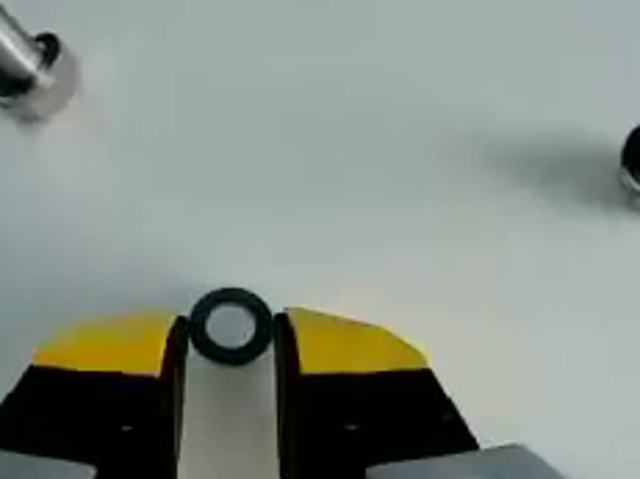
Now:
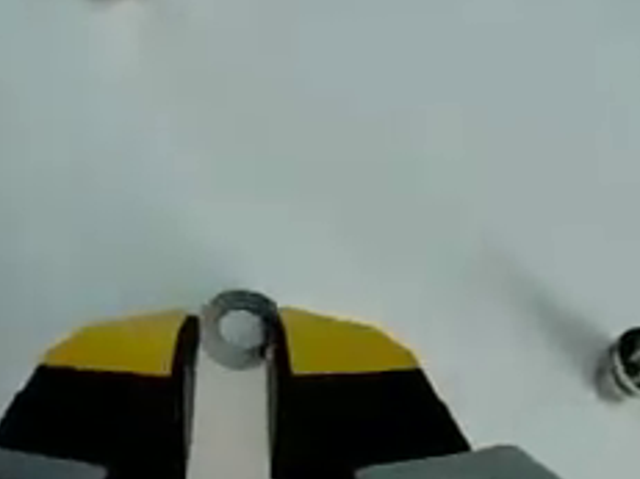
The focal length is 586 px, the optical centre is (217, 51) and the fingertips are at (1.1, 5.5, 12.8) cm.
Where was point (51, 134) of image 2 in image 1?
[40, 257]
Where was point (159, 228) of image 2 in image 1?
[143, 283]
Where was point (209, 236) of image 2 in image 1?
[186, 263]
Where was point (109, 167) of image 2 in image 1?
[90, 257]
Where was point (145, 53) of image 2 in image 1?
[86, 146]
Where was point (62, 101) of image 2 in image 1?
[39, 226]
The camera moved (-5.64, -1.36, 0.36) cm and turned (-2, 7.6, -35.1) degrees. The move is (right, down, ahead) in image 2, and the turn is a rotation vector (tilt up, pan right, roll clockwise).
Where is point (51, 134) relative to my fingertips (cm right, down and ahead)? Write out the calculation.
Match in image 1: (40, 257)
Lens distortion: too large to triangulate
Estimated depth ≈ 16.1 cm
Right of the camera ≈ -4.7 cm
Down from the camera ≈ 2.4 cm
Offset = (right, down, depth) - fingertips = (-4.7, 2.4, 16.1) - (1.1, 5.5, 12.8) = (-5.8, -3.1, 3.3) cm
Between the fingers? no
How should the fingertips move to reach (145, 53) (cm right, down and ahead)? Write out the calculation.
Match in image 1: (86, 146)
Lens distortion: small
Corrected for the turn = (86, 146) rotated by (2, -7.6, 35.1) degrees = (-20, 10)
Parallax in x = -20 - 145 = -165 px
Pixels from centre = -20 - 217 = -237 px
Depth = (focal length · move right - pixels from centre · move ahead) / parallax = (586 · (-5.64) - (-237) · 0.36) / (-165) = (-3305.04 - (-85.32)) / (-165) = -3219.72 / (-165) = 19.5 cm
Right of the camera = (x - centre x) · depth / focal length = (145 - 217) · 19.5 / 586 = -2.4 cm
Down from the camera = (y - centre y) · depth / focal length = (53 - 51) · 19.5 / 586 = 0.1 cm
Offset = (right, down, depth) - fingertips = (-2.4, 0.1, 19.5) - (1.1, 5.5, 12.8) = (-3.5, -5.4, 6.7) cm
Between the fingers? no
